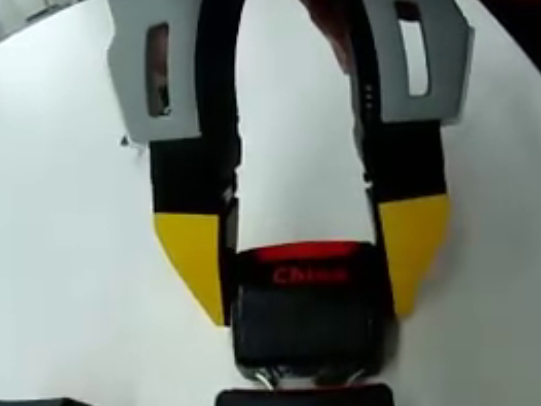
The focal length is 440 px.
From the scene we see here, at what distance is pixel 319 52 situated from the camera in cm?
28.6

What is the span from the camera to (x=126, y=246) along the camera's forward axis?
19.8 centimetres

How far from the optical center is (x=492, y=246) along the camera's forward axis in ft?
0.529

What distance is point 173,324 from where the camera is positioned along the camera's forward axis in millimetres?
163

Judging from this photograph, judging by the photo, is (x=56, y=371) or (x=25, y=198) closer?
(x=56, y=371)

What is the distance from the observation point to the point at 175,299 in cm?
17.1

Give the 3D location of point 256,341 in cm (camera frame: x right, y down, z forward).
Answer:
(-0.5, 4.2, 12.9)

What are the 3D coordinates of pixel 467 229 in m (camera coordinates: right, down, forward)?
(0.081, 0.007, 0.169)

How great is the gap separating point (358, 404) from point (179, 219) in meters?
0.075

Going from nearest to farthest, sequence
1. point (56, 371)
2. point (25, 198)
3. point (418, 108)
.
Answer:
1. point (418, 108)
2. point (56, 371)
3. point (25, 198)

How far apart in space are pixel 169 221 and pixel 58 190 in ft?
0.486

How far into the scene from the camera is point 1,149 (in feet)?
1.015

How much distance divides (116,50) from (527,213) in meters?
0.170

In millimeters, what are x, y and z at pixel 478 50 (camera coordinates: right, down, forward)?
(137, -116, 270)

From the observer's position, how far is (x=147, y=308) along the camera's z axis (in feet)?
0.563

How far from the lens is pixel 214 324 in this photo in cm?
16.0

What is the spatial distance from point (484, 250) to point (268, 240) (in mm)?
89

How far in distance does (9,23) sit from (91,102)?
13.509 ft

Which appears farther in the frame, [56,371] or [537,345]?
[56,371]

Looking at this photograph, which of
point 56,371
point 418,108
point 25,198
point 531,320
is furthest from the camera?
point 25,198

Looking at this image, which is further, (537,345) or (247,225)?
(247,225)

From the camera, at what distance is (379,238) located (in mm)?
131

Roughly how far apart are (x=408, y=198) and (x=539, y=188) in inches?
4.05
